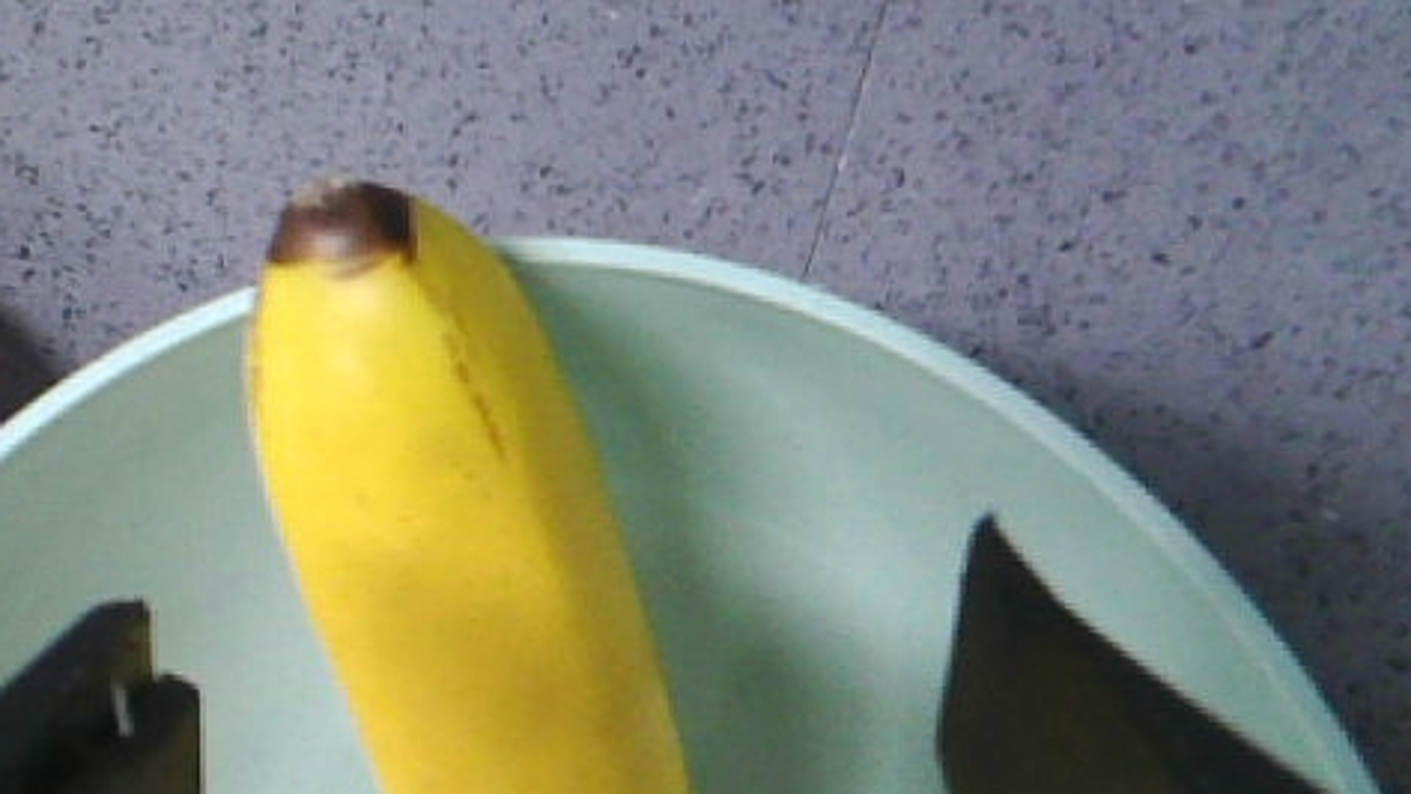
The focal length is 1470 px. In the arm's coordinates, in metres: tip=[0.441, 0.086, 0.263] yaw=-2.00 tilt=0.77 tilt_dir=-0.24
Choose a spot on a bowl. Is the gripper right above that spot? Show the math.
Bowl: at (809, 458)
Where the gripper would land: (676, 779)
Offset right in the image ≈ 0.021 m
Offset up in the image ≈ 0.041 m
Image right, in the arm's axes = (cos(yaw), sin(yaw)) = (cos(-2.00), sin(-2.00)) = (-0.416, -0.909)
Image up, in the arm's axes = (-sin(yaw), cos(yaw)) = (0.909, -0.416)
Move = offset right * image right + offset up * image up = 0.021 * (-0.416, -0.909) + 0.041 * (0.909, -0.416) = (0.029, -0.036) m
Target = tip + move = (0.441, 0.086) + (0.029, -0.036) = (0.470, 0.050) m
Distance to move = sqrt(0.029^2 + (-0.036)^2) = 0.046 m
Lined up (within 0.02 m)? 0.046 >= 0.02, so no
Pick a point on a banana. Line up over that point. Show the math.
Banana: at (431, 467)
Where the gripper would land: (676, 779)
Offset right in the image ≈ -0.020 m
Offset up in the image ≈ 0.029 m
Image right, in the arm's axes = (cos(yaw), sin(yaw)) = (cos(-2.00), sin(-2.00)) = (-0.416, -0.909)
Image up, in the arm's axes = (-sin(yaw), cos(yaw)) = (0.909, -0.416)
Move = offset right * image right + offset up * image up = -0.020 * (-0.416, -0.909) + 0.029 * (0.909, -0.416) = (0.035, 0.006) m
Target = tip + move = (0.441, 0.086) + (0.035, 0.006) = (0.476, 0.092) m
Distance to move = sqrt(0.035^2 + 0.006^2) = 0.036 m
Lined up before moving (within 0.02 m)? 0.036 >= 0.02, so no
